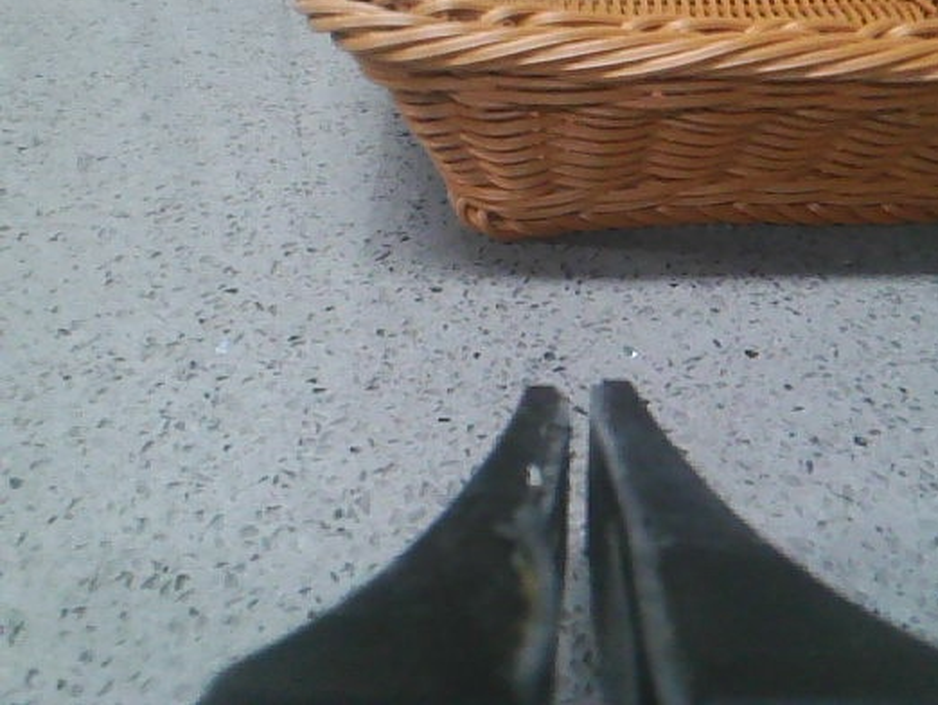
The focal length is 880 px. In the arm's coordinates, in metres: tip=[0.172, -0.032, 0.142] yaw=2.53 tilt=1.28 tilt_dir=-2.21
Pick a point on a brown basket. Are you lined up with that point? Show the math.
Brown basket: pixel (617, 31)
Going straight down, the gripper lands at: (547, 646)
Gap right in the image: about 0.006 m
Gap up in the image: about 0.085 m
Image right, in the arm's axes = (cos(yaw), sin(yaw)) = (cos(2.53), sin(2.53)) = (-0.819, 0.574)
Image up, in the arm's axes = (-sin(yaw), cos(yaw)) = (-0.574, -0.819)
Move = gap right * image right + gap up * image up = 0.006 * (-0.819, 0.574) + 0.085 * (-0.574, -0.819) = (-0.054, -0.066) m
New position = tip + move = (0.172, -0.032) + (-0.054, -0.066) = (0.118, -0.098) m
Distance to move = sqrt((-0.054)^2 + (-0.066)^2) = 0.085 m
Lined up (within 0.02 m)? 0.085 >= 0.02, so no
